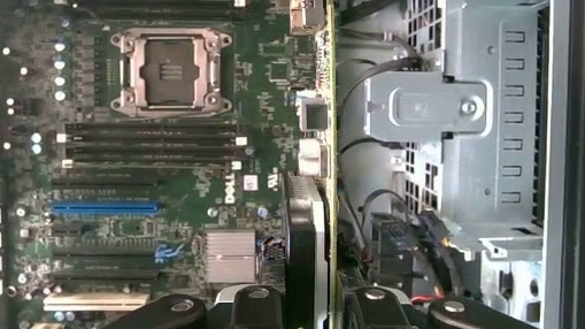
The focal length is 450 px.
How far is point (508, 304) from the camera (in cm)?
30.9
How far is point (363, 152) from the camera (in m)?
0.41
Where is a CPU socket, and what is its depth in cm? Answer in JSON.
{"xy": [170, 66], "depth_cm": 38.5}
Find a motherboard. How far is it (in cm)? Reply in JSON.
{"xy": [145, 109], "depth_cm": 38.4}
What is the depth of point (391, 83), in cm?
31.3
